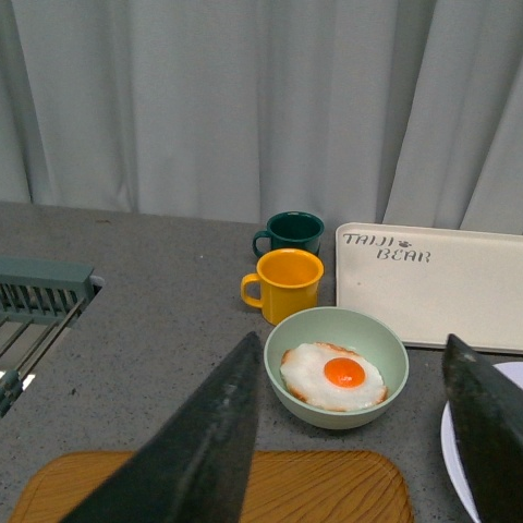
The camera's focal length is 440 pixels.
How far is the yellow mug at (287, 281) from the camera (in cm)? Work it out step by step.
True size ≈ 9.2 cm
Endpoints: (262, 312), (311, 254)
Size in pixels = √((311 - 262)² + (312 - 254)²) = 76 px
Distance = focal length × true size / size in pixels = 440 × 9.2 / 76 = 53.3 cm
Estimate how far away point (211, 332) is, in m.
0.509
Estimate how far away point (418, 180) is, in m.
0.669
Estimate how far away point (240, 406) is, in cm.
7.9
